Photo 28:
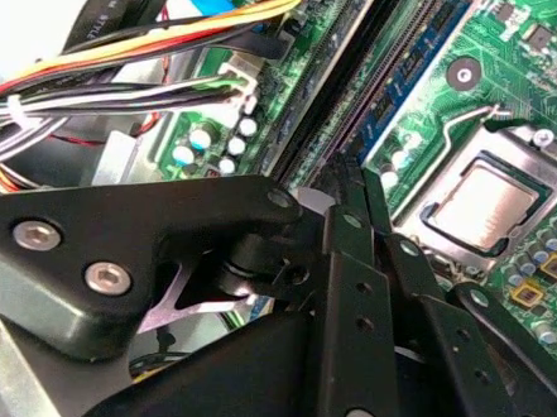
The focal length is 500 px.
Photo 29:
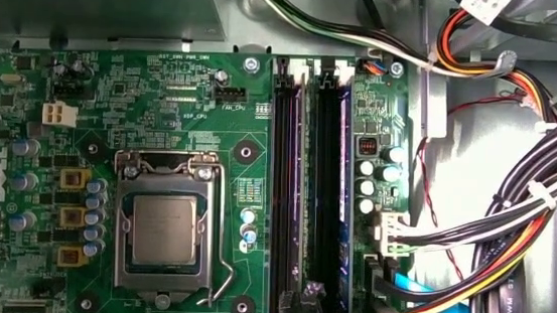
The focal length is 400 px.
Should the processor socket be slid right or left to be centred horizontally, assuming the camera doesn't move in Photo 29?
Right
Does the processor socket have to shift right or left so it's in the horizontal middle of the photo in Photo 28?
Left
